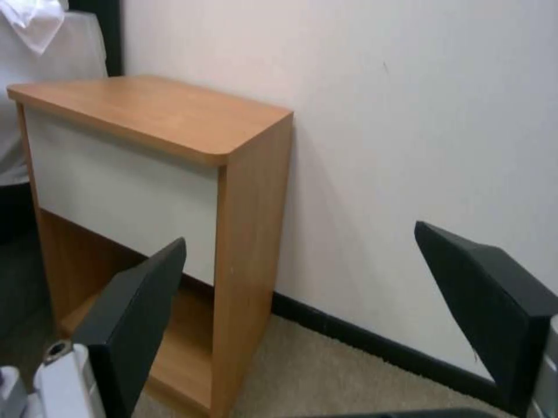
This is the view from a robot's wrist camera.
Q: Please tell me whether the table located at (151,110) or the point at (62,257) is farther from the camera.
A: Farther: the point at (62,257)
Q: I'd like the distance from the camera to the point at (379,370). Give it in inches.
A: Approximately 28.4 in.
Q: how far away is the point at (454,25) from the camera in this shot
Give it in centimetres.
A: Around 51.6 cm.
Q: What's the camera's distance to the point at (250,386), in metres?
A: The camera is 0.646 m from the point at (250,386).
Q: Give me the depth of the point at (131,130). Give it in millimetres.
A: That's 370 mm.
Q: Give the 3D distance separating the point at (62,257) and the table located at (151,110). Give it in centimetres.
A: About 32.8 cm.
